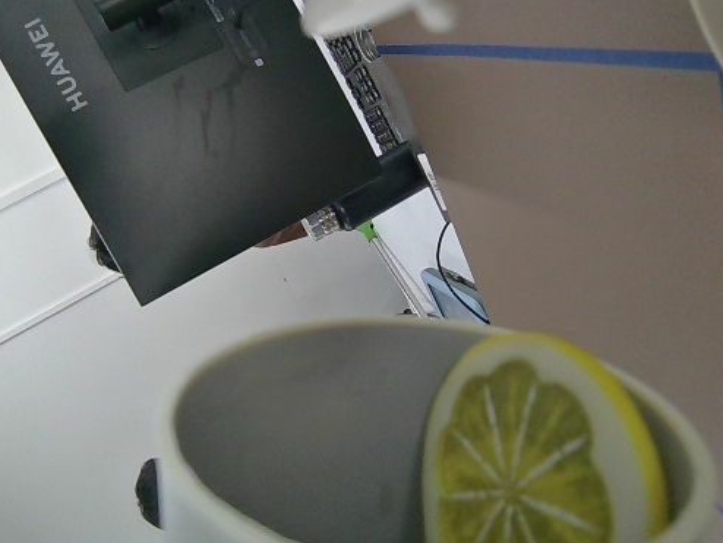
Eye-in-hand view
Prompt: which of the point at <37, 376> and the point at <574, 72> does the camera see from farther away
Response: point at <37, 376>

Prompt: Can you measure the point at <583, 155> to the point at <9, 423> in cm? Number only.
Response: 263.5

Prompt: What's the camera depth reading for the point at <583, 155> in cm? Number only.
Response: 48.7

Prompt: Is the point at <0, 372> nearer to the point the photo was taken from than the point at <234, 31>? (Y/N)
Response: N

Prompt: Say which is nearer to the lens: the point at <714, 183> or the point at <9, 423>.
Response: point at <714, 183>

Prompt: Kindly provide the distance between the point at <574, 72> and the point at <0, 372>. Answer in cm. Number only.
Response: 257.7

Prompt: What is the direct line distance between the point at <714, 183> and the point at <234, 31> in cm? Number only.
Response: 54.6

